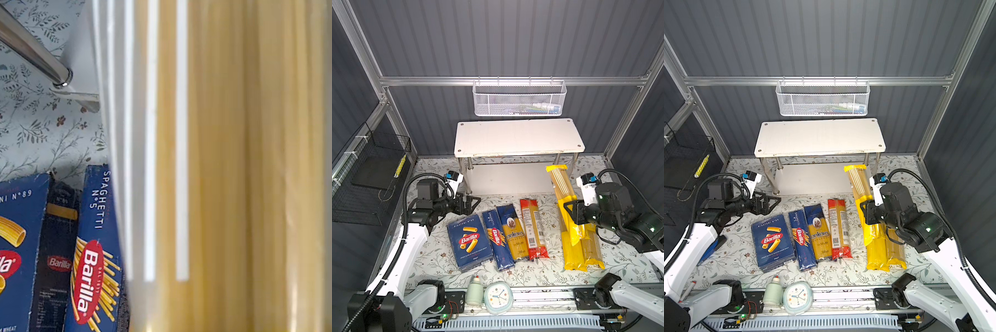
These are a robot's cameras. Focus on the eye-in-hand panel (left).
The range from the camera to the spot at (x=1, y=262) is 44.3 cm.
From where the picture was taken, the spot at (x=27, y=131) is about 62.0 cm away.
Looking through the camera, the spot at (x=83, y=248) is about 43.5 cm away.
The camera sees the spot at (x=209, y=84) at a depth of 5.8 cm.
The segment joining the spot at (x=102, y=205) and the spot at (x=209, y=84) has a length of 40.1 cm.
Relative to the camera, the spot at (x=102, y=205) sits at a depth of 44.8 cm.
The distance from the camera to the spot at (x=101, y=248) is 42.7 cm.
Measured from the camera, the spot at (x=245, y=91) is 5.9 cm away.
